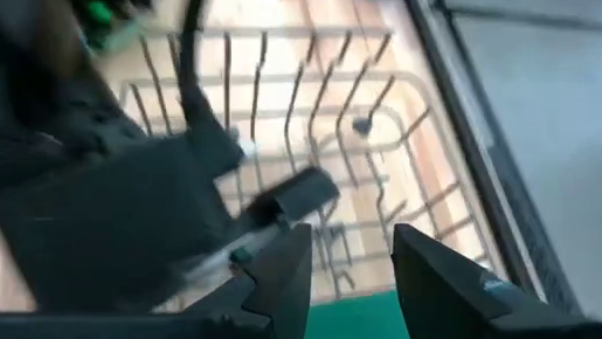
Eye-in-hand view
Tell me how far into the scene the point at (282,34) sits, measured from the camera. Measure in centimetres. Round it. The depth is 54 centimetres.
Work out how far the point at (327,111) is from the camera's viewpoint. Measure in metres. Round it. It's 0.50 metres away.
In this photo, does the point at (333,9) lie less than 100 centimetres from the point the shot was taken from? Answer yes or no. Yes
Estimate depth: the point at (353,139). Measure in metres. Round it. About 0.49 metres from the camera.
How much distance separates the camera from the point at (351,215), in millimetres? Roughly 440 millimetres from the viewpoint.
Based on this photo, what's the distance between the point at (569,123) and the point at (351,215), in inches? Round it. My estimate is 75 inches.
